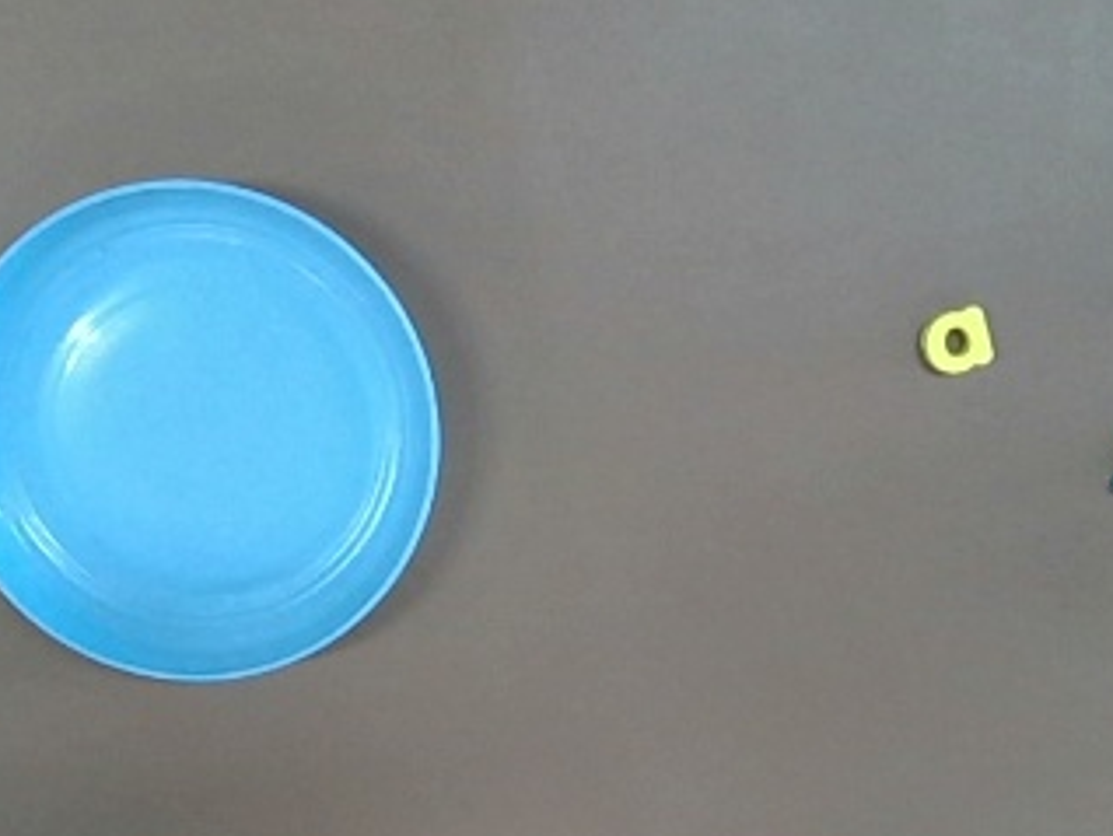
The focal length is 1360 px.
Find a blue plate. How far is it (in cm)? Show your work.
Location: (190, 428)
Edges: (8, 250), (370, 611)
Apparent span = sqrt((370 - 8)**2 + (611 - 250)**2) = 511 px
Actual span ~ 19.8 cm
Depth = focal length * actual span / apparent span = 1360 * 19.8 / 511 = 52.7 cm
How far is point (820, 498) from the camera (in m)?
0.555
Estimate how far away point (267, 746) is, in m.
0.578
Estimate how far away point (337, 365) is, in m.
0.540
